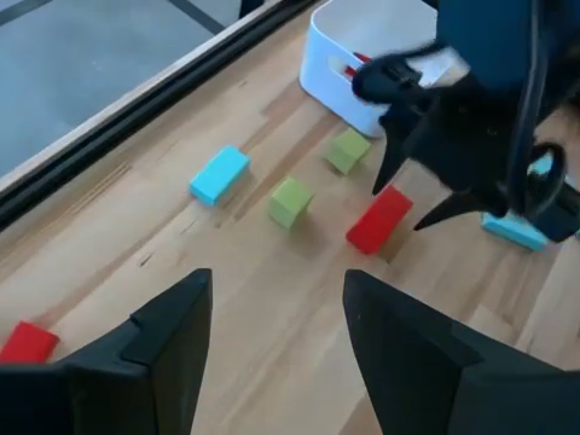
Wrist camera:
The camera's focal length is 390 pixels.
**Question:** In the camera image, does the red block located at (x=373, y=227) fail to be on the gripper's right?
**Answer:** no

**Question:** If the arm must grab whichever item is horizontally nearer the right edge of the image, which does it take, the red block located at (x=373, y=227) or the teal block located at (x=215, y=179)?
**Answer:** the red block

